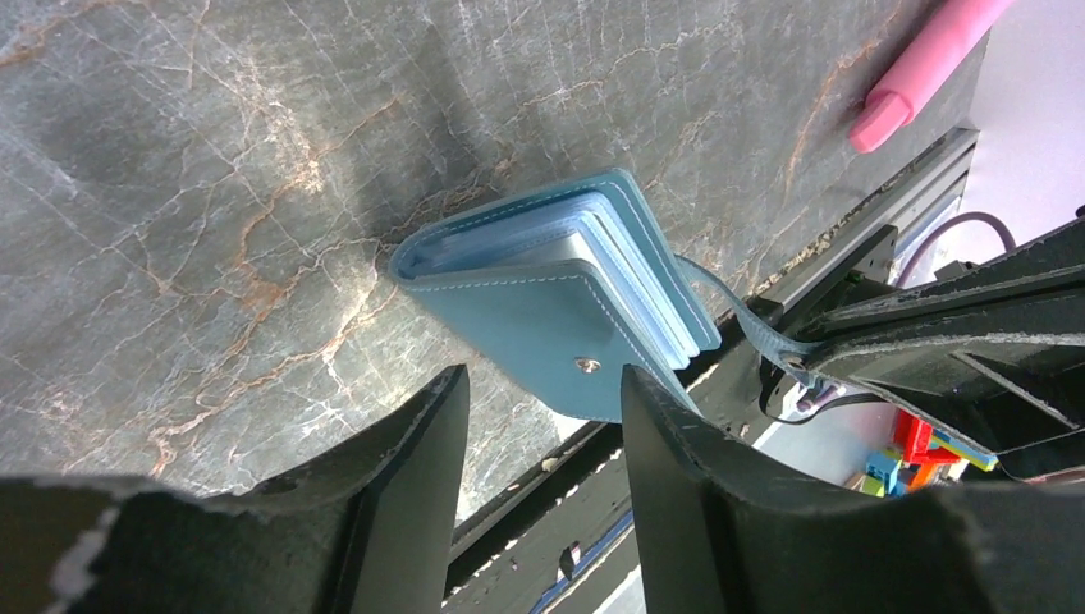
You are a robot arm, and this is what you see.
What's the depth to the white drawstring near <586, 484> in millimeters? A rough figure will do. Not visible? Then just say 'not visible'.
not visible
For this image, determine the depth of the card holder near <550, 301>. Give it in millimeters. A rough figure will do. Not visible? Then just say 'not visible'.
About 147 mm from the camera.
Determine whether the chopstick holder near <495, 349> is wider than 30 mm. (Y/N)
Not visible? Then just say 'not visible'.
not visible
